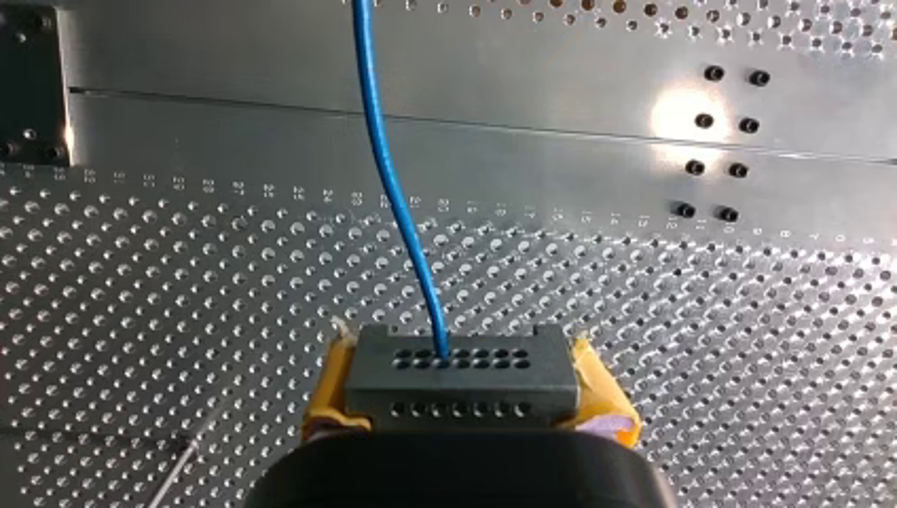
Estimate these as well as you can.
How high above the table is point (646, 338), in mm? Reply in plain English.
It's 0 millimetres up.
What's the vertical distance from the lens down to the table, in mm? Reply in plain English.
The camera is at 432 millimetres.
